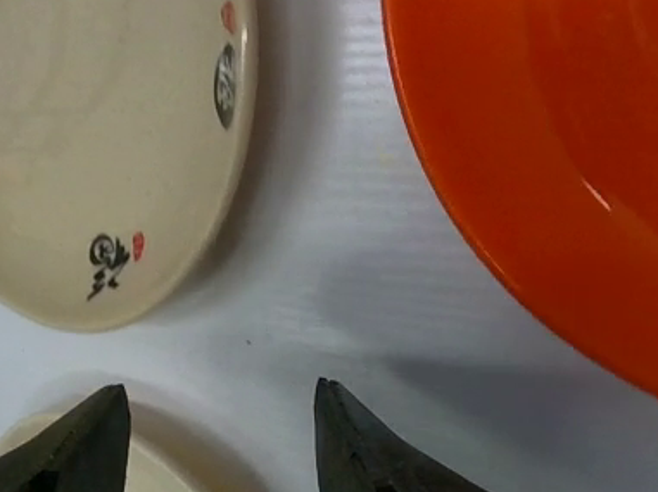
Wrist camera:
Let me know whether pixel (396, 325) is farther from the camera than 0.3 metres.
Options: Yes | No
No

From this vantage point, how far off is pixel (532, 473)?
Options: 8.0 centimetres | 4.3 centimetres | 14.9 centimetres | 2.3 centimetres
14.9 centimetres

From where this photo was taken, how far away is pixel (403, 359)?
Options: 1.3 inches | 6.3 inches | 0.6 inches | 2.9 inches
6.3 inches

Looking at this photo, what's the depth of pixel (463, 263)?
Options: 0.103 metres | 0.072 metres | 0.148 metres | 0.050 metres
0.148 metres

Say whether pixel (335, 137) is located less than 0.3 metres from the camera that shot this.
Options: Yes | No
Yes

